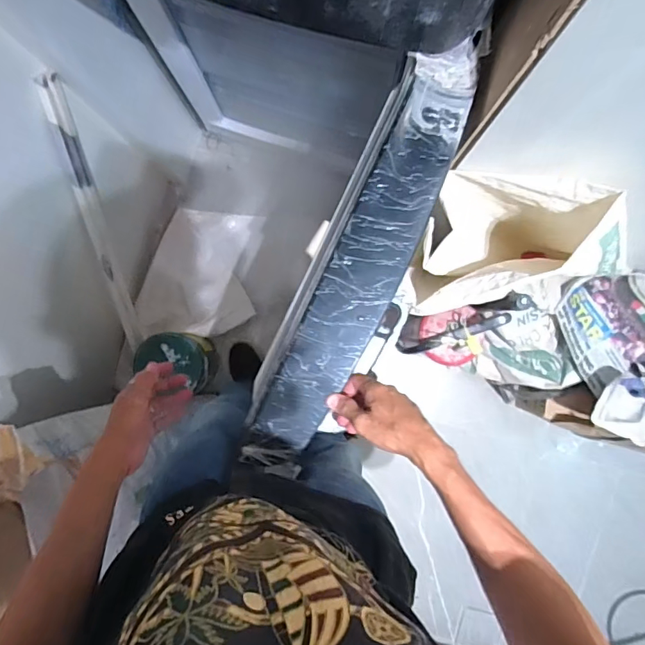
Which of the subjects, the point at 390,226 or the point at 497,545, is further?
the point at 390,226

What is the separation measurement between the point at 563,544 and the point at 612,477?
0.242 meters

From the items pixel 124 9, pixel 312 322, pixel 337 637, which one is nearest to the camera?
pixel 337 637

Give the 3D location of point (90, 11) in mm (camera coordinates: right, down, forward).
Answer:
(-399, -533, 811)

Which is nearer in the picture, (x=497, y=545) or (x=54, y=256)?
(x=497, y=545)

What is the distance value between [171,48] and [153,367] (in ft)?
2.414

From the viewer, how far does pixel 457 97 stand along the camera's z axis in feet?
1.879

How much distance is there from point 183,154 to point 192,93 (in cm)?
23.5

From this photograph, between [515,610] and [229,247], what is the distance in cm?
115.9

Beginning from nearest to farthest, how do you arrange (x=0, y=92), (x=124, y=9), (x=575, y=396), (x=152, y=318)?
(x=0, y=92), (x=124, y=9), (x=575, y=396), (x=152, y=318)

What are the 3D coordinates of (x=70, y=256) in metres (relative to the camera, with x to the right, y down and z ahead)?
(-0.526, -0.137, 0.986)

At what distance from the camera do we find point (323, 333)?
1.889 ft

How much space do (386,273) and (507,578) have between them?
0.339 m

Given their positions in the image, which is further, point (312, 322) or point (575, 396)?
point (575, 396)

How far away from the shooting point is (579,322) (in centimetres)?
108.3

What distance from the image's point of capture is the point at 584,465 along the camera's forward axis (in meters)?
1.387

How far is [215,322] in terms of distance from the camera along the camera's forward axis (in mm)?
1264

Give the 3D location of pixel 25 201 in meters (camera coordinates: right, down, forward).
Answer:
(-0.521, -0.212, 0.829)

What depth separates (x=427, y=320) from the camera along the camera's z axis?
0.982 metres

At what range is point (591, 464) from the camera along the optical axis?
4.538 ft

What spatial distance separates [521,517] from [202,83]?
1.453 metres

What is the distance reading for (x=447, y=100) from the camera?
57.3 cm

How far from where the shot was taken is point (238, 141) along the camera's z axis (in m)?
1.400
